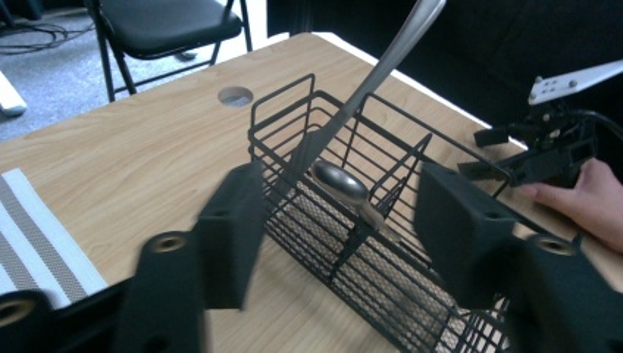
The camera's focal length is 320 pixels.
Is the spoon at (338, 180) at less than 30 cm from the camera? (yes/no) Yes
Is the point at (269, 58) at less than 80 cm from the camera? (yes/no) Yes
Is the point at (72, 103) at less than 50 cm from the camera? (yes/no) No
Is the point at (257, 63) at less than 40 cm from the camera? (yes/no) No
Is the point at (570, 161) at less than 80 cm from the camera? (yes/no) Yes
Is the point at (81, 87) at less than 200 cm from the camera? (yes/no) Yes
